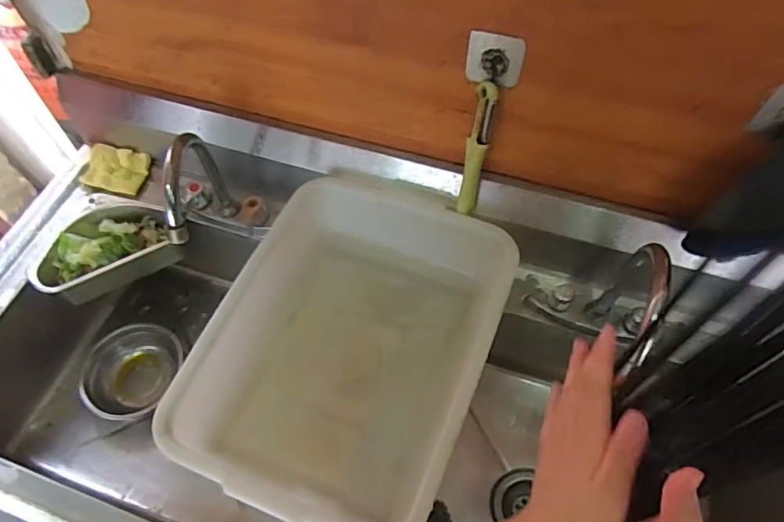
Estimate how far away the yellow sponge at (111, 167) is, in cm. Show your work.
Endpoints: (88, 160), (148, 176)
Real span ≈ 10.0 cm
Apparent span = √((148 - 88)² + (176 - 160)²) = 62 px
Focal length ≈ 520 px
Depth = focal length × real span / apparent span = 520 × 10.0 / 62 = 83.9 cm
